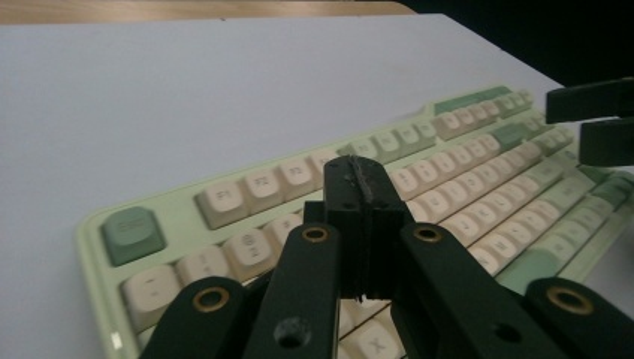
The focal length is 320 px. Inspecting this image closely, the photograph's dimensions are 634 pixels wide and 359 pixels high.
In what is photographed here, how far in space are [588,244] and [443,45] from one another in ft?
1.094

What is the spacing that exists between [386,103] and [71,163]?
0.240 meters

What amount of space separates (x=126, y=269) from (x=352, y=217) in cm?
8.9

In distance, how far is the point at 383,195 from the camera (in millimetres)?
82

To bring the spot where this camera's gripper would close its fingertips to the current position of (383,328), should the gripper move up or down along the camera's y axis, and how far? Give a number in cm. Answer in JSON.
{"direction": "down", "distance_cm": 5.0}

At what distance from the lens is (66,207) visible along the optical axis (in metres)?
0.157

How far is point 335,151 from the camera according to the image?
17.5cm

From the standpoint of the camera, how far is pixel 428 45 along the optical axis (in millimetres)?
425

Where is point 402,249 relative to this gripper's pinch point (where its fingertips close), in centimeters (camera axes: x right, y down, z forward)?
(0.8, 0.9, -4.2)

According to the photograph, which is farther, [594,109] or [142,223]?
[594,109]

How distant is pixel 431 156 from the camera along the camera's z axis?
0.193m

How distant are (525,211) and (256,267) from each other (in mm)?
158

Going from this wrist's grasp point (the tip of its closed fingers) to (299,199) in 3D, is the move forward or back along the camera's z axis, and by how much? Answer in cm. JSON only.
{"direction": "forward", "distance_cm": 4.3}

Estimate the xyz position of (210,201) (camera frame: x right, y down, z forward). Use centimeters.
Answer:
(-4.3, 0.9, 13.3)

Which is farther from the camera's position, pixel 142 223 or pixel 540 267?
pixel 540 267

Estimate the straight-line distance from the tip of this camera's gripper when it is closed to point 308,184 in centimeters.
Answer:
4.6

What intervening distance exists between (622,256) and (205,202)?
0.944 feet

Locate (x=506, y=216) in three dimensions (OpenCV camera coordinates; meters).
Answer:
(0.108, 0.021, 0.183)

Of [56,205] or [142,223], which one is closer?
[142,223]

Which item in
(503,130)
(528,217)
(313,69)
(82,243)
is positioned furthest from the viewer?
(313,69)

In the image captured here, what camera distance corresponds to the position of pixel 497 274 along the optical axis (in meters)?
0.158

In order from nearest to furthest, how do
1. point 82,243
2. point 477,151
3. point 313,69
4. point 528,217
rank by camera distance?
point 82,243, point 528,217, point 477,151, point 313,69

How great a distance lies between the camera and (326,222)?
0.079m

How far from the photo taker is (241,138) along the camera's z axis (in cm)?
22.0

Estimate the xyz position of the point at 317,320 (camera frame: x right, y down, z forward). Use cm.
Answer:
(0.0, 2.2, 4.9)

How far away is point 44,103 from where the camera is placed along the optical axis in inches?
7.89

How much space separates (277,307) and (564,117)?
0.827ft
